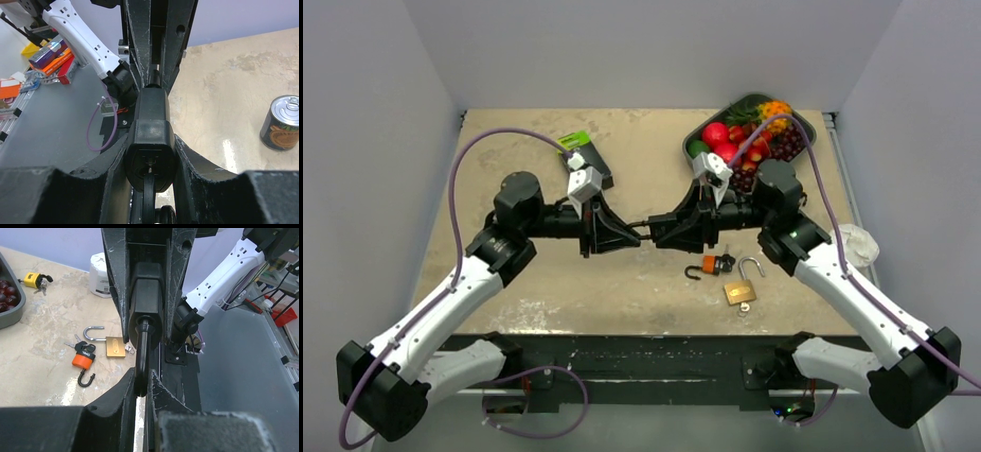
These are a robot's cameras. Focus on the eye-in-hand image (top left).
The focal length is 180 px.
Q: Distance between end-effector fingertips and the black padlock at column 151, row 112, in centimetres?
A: Roughly 4.8 centimetres
